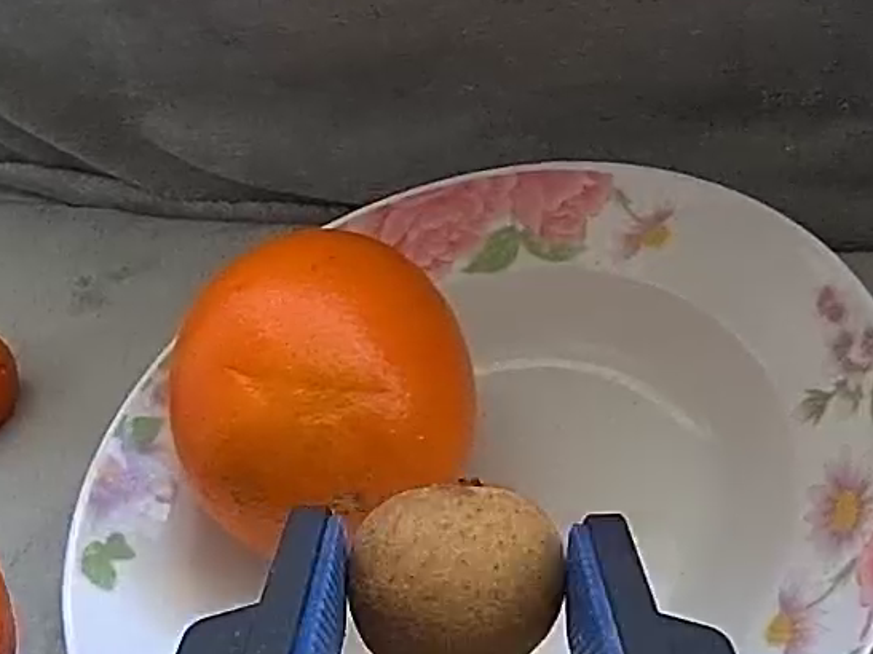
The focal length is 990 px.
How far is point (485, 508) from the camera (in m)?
0.121
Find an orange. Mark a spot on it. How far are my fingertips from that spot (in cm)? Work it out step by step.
Where the fingertips would meet: at (453, 561), depth ≈ 12.9 cm
Orange: at (319, 359), depth ≈ 17.6 cm
Forward = object depth - fingertip depth = 17.6 - 12.9 = 4.7 cm
Right of the fingertips ≈ -2.4 cm
Down from the fingertips ≈ -2.4 cm
Distance = sqrt(forward^2 + right^2 + down^2) = sqrt(4.7^2 + (-2.4)^2 + (-2.4)^2) = 5.8 cm
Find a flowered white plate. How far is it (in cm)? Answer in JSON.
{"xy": [682, 367], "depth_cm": 21.5}
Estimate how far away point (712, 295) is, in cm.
21.5
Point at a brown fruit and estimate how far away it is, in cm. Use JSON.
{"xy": [452, 568], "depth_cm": 11.4}
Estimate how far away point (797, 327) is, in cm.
19.6
